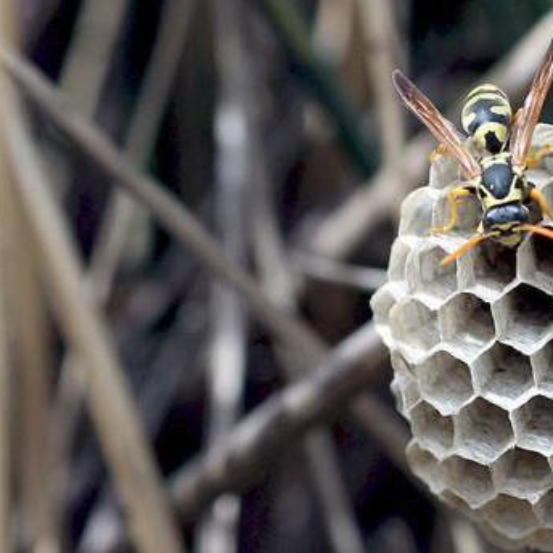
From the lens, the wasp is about 0.172 m away.
